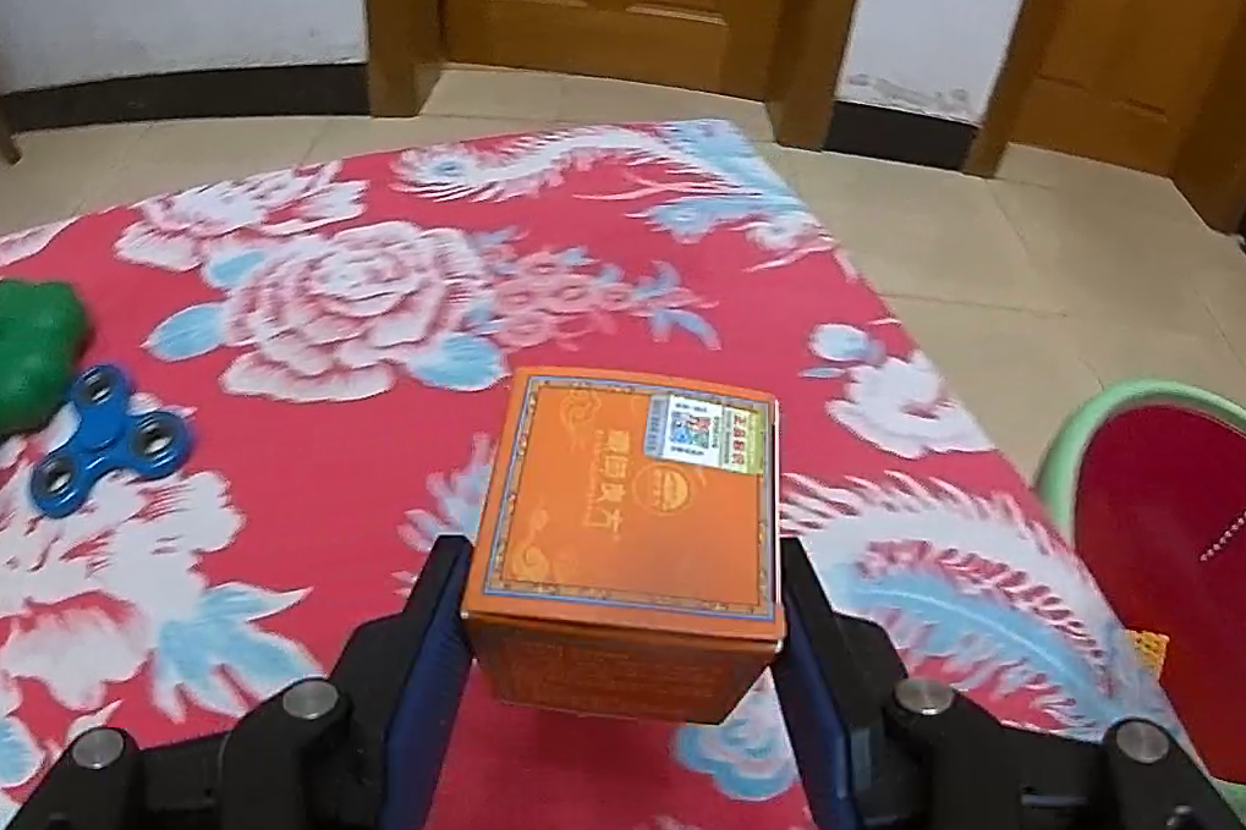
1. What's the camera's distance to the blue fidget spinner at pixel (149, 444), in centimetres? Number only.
24.0
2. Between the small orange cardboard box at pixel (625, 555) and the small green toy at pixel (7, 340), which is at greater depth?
small green toy
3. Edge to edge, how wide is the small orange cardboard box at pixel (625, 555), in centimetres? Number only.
4.1
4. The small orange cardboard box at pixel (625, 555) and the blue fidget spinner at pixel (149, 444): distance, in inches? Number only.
8.9
